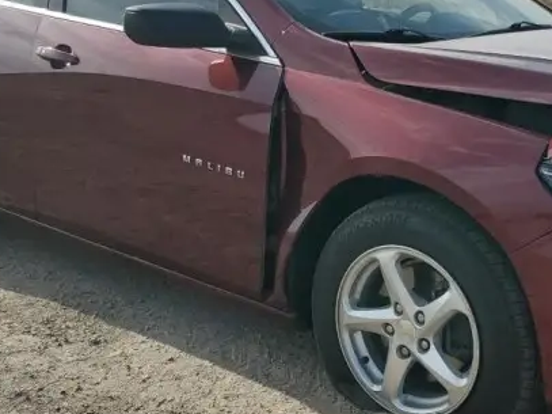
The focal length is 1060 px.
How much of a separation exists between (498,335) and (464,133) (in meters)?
0.56

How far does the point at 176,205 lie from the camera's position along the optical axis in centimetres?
374

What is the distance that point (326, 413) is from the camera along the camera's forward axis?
11.1 feet

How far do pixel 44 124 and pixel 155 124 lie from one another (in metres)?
0.67

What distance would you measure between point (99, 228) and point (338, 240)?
1207mm

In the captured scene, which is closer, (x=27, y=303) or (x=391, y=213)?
(x=391, y=213)

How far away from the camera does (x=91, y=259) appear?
488cm

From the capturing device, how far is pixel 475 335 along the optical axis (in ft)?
9.66

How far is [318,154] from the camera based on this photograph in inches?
130

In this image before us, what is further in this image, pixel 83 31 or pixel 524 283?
pixel 83 31

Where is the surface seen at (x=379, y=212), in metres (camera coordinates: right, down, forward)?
(0.31, 0.02, 3.14)

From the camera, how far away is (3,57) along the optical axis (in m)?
4.41

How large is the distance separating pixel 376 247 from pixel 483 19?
1240 millimetres

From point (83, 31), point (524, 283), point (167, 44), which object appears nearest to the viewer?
point (524, 283)

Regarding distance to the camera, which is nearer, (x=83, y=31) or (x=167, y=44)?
(x=167, y=44)

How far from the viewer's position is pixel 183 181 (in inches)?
145

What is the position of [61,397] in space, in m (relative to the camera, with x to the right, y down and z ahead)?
(-0.68, 0.60, 3.52)

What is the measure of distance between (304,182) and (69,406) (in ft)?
3.34

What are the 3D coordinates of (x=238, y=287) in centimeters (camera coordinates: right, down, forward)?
(-13, 27, 363)

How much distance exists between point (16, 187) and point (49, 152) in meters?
0.30

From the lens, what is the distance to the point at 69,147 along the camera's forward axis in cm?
414

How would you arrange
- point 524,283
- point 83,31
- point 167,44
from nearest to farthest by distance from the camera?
point 524,283 < point 167,44 < point 83,31

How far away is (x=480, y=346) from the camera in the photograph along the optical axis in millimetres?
2924
